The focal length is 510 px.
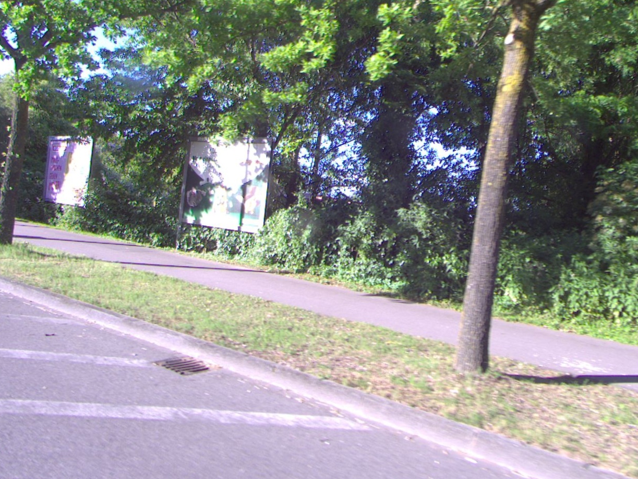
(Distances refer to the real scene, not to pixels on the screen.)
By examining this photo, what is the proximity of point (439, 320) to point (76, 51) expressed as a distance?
276 inches

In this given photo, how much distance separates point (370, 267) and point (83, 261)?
20.8 ft

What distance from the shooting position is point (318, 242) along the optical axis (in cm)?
1297

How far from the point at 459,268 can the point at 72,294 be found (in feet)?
23.3

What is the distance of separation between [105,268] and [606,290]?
31.1 feet

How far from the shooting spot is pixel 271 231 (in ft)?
50.9

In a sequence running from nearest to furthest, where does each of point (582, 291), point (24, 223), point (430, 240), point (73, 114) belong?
1. point (582, 291)
2. point (430, 240)
3. point (73, 114)
4. point (24, 223)

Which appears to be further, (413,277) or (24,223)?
(24,223)

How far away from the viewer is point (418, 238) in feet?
33.9

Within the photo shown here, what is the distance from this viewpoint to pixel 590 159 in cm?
1758

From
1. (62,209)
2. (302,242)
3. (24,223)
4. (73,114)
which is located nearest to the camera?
(302,242)

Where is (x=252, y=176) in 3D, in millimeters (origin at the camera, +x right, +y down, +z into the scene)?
(-2065, -1896, 16272)

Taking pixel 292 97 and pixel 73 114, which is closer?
pixel 292 97

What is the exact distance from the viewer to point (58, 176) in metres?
23.9

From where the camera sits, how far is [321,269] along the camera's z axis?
12810mm

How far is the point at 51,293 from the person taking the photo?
24.3ft

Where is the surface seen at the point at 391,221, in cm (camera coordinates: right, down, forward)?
(168, -40, 1176)

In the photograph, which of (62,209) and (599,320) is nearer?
(599,320)

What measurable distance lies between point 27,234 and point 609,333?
15.3 metres

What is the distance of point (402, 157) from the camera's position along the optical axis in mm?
15223

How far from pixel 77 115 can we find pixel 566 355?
16.3 metres

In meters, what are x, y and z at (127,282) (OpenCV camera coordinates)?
(-3.30, 0.71, 9.24)

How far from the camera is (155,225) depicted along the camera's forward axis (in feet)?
61.2
